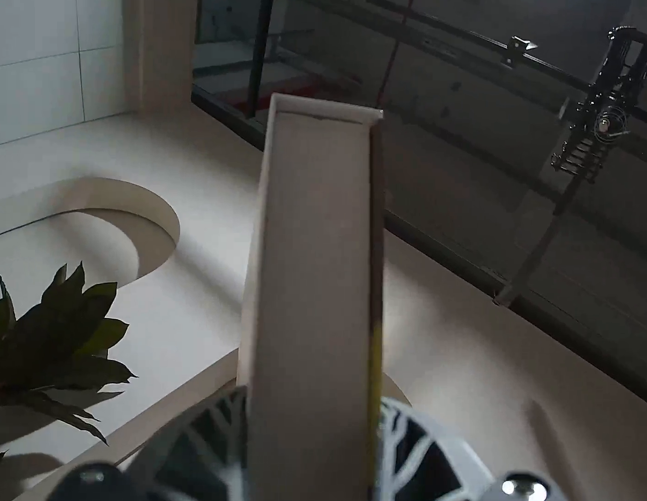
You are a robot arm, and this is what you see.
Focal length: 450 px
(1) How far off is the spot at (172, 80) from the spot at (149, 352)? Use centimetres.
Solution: Around 192.3 centimetres, point to point.
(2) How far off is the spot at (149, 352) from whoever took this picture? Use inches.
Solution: The depth is 56.9 inches.
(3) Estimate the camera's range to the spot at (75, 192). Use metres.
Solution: It's about 2.124 metres away.
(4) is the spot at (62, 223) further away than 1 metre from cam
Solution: Yes.
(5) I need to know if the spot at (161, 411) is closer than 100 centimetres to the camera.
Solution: No.
